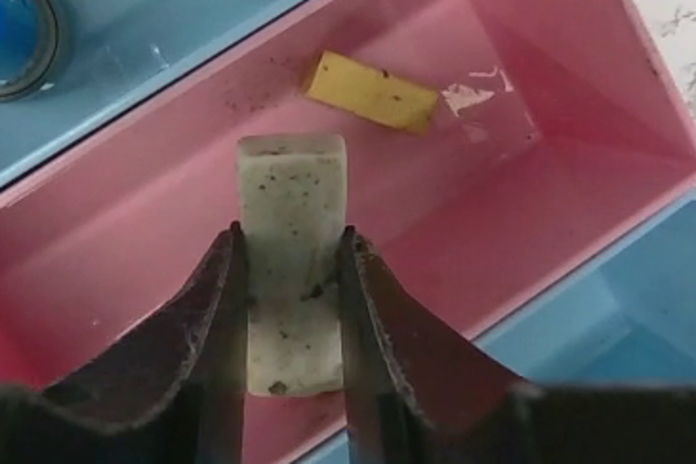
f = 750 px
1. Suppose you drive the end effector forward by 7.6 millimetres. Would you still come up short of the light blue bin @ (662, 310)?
Yes
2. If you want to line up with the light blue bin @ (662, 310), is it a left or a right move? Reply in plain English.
For alignment with the light blue bin @ (662, 310), the direction of travel is right.
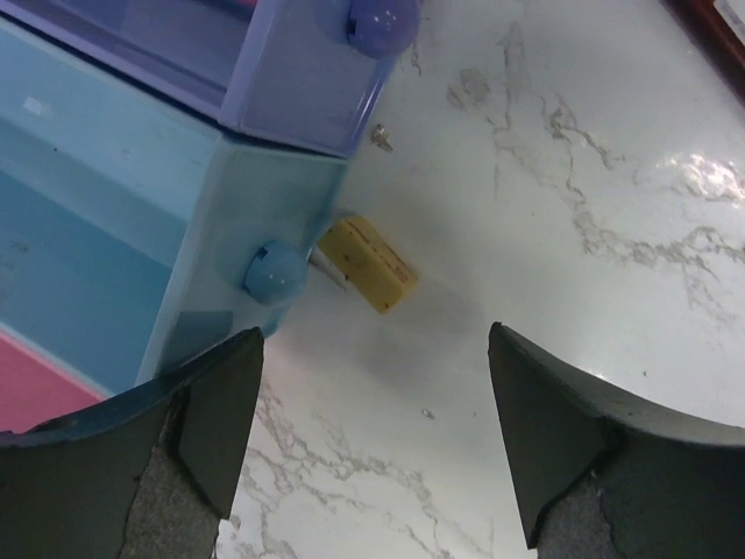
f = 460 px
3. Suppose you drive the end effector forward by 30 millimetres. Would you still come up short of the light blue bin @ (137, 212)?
Yes
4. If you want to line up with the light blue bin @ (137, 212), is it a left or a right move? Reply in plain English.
For alignment with the light blue bin @ (137, 212), the direction of travel is left.
